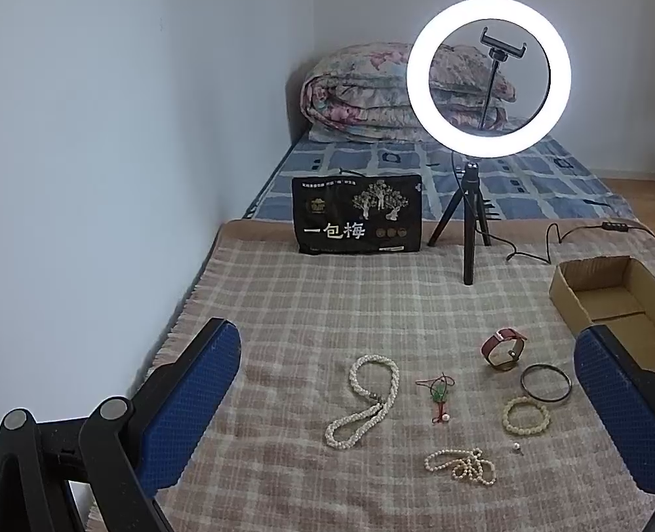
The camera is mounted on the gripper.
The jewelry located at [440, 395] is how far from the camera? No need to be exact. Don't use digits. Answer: Forty-eight centimetres.
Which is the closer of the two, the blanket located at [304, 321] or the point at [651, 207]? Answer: The blanket located at [304, 321].
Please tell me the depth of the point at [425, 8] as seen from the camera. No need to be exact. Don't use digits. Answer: One hundred forty-six centimetres.
